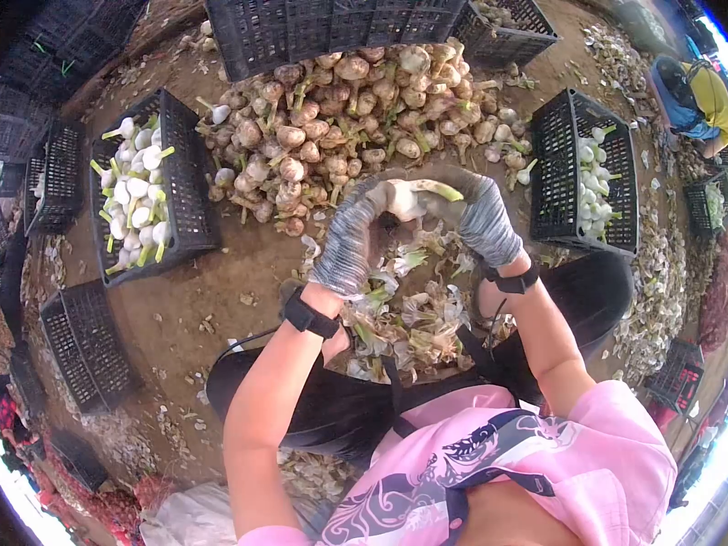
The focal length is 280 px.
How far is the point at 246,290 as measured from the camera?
736 mm

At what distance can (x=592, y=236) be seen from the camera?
0.66 meters

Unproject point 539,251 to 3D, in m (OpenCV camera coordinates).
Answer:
(0.528, -0.067, 0.722)

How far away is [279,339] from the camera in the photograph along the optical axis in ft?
0.88

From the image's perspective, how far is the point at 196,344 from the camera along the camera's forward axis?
0.74 m

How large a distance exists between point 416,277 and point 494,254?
1.540 feet

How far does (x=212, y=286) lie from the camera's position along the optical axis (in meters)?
0.73

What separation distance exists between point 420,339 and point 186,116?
0.93m

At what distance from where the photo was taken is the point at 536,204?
0.71 metres

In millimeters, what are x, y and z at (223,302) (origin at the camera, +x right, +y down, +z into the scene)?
(-408, 83, 737)

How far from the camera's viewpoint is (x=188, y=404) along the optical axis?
78.8cm

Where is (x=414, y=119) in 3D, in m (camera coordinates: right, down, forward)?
(0.119, -0.370, 0.592)

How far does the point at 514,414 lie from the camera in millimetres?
240

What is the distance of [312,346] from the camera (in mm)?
289

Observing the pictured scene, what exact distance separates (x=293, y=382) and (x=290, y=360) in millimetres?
28
